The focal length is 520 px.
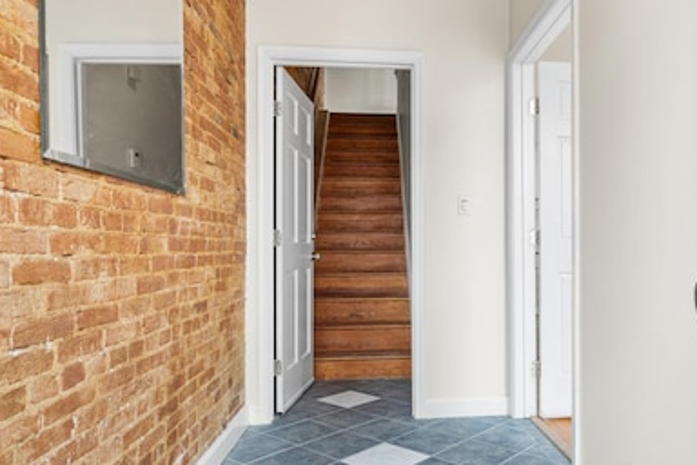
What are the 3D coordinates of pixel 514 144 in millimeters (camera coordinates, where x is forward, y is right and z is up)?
(2749, 914, 477)

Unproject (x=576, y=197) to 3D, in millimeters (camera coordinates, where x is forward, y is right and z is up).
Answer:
(1874, 871, 135)

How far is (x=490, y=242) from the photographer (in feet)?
9.35

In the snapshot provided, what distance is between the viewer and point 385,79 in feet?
23.3

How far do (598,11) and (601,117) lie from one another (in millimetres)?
364

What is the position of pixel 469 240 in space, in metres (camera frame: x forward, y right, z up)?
(2.86, 0.69, -0.05)

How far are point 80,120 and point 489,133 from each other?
83.3 inches

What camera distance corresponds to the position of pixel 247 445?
2.55m

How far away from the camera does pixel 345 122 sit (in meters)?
6.28

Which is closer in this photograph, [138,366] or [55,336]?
[55,336]

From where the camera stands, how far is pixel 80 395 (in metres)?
1.30

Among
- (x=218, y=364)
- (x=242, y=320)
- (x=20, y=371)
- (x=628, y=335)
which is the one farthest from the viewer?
(x=242, y=320)

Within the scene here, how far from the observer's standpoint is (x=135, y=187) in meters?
1.61

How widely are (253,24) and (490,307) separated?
6.61ft

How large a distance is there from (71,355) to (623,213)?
154cm

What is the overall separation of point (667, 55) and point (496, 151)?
1581mm

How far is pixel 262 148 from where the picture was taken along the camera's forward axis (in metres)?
2.95

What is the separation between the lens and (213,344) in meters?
2.32

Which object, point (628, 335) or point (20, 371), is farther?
point (628, 335)

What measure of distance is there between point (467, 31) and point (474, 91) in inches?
13.3

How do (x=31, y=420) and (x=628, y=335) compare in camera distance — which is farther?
(x=628, y=335)

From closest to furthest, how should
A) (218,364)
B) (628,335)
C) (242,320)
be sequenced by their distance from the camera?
(628,335) → (218,364) → (242,320)

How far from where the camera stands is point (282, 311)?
3.00m
